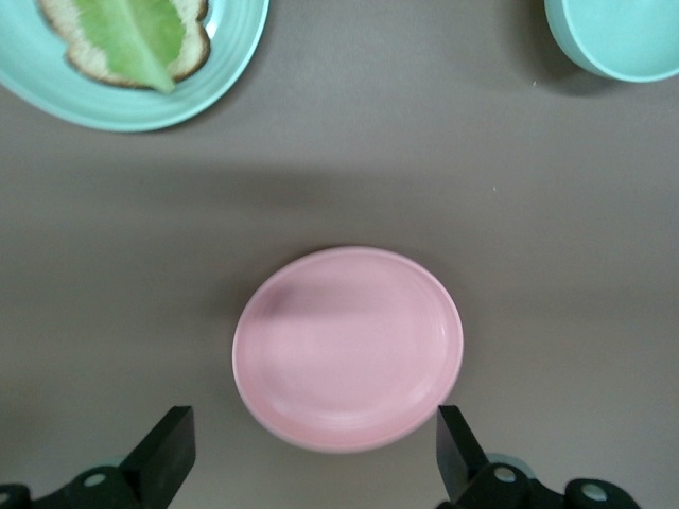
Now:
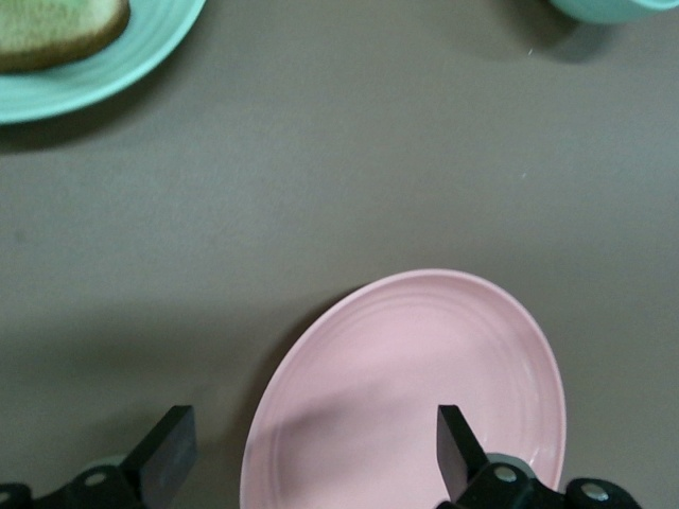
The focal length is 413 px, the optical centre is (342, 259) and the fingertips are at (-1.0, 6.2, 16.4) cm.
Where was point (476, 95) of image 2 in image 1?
[469, 119]
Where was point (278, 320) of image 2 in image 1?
[280, 251]
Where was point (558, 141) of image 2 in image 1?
[537, 165]
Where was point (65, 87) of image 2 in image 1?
[169, 100]
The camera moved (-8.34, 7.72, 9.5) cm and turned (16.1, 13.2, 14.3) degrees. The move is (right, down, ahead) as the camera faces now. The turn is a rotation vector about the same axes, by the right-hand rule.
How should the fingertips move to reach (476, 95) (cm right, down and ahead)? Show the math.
Match in image 1: (469, 119)
Lens distortion: small
With the camera's turn undone = (469, 119) rotated by (-16.1, -13.2, -14.3) degrees = (345, 229)
Parallax in y = 229 - 95 = 134 px
Pixels from centre = 229 - 259 = -30 px
Depth = (focal length × move down - pixels from centre × move ahead) / parallax = (413 × 7.72 - (-30) × 9.5) / 134 = (3188.36 - (-285)) / 134 = 3473.36 / 134 = 25.9 cm
Right of the camera = (x - centre x) × depth / focal length = (476 - 342) × 25.9 / 413 = 8.4 cm
Down from the camera = (y - centre y) × depth / focal length = (95 - 259) × 25.9 / 413 = -10.3 cm
Offset = (right, down, depth) - fingertips = (8.4, -10.3, 25.9) - (-1.0, 6.2, 16.4) = (9.4, -16.5, 9.5) cm
Would closing now pinch that exact spot? no
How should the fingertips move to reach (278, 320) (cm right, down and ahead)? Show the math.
Match in image 1: (280, 251)
Lens distortion: small
With the camera's turn undone = (280, 251) rotated by (-16.1, -13.2, -14.3) degrees = (188, 403)
Parallax in x = 188 - 278 = -90 px
Pixels from centre = 188 - 342 = -154 px
Depth = (focal length × move right - pixels from centre × move ahead) / parallax = (413 × (-8.34) - (-154) × 9.5) / (-90) = (-3444.42 - (-1463)) / (-90) = -1981.42 / (-90) = 22.0 cm
Right of the camera = (x - centre x) × depth / focal length = (278 - 342) × 22.0 / 413 = -3.4 cm
Down from the camera = (y - centre y) × depth / focal length = (320 - 259) × 22.0 / 413 = 3.2 cm
Offset = (right, down, depth) - fingertips = (-3.4, 3.2, 22.0) - (-1.0, 6.2, 16.4) = (-2.4, -3.0, 5.6) cm
Would closing now pinch that exact spot? no
